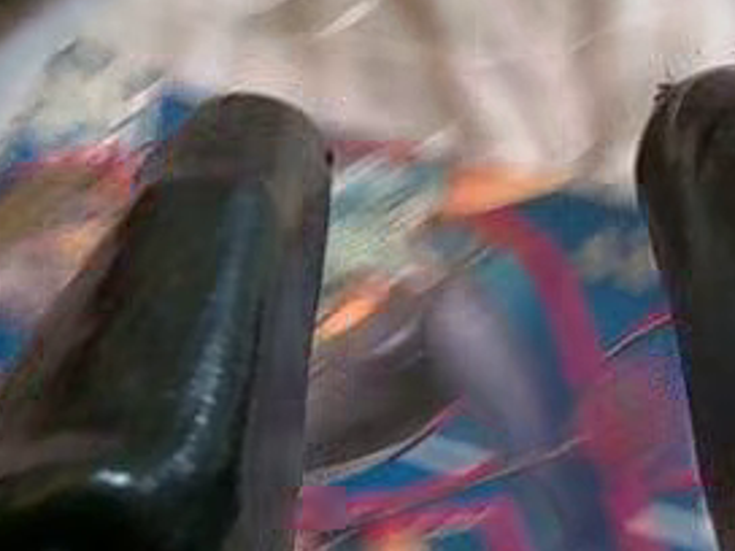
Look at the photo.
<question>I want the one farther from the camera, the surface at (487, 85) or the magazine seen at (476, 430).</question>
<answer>the surface at (487, 85)</answer>
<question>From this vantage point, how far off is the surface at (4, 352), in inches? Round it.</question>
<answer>approx. 11 inches</answer>
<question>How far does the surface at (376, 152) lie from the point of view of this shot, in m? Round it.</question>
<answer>approx. 0.30 meters</answer>
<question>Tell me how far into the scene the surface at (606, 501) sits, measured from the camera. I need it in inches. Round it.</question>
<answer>approx. 9 inches</answer>
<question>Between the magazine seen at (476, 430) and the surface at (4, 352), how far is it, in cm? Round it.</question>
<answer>approx. 12 centimeters</answer>
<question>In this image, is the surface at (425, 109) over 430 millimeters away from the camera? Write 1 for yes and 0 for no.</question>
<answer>0</answer>
